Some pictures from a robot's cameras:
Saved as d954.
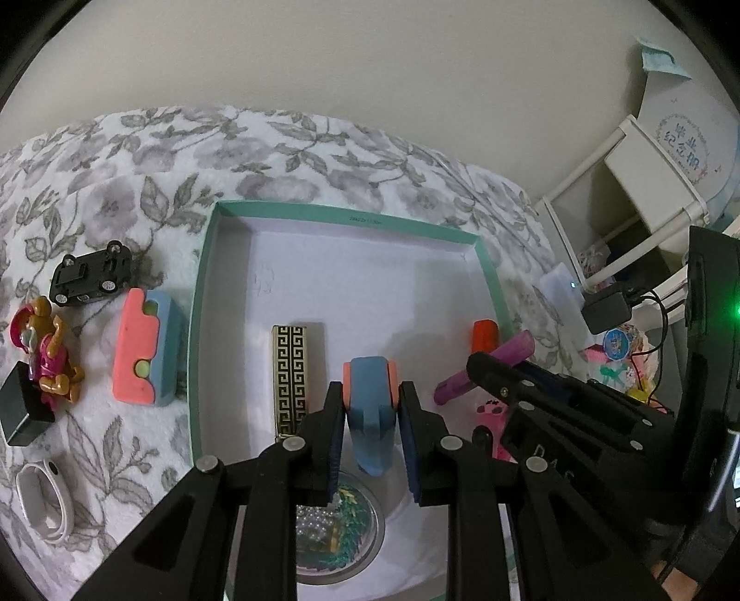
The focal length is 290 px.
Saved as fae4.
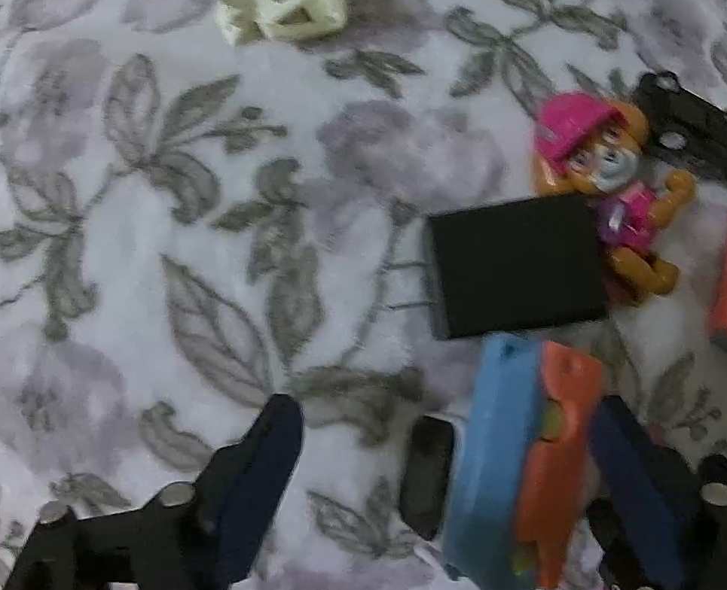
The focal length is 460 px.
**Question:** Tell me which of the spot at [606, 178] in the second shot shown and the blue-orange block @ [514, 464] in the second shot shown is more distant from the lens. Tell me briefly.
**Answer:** I think the spot at [606, 178] in the second shot shown.

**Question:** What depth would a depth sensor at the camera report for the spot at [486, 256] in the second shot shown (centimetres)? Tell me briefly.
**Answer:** Approximately 12.8 cm.

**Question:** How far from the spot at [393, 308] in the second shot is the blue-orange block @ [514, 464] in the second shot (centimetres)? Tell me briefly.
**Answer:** Best guess: 6.8 cm.

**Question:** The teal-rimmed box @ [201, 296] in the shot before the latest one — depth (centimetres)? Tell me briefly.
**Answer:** Around 14.5 cm.

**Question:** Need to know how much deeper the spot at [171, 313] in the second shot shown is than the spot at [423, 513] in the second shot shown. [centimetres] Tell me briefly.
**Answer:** 2.4 cm.

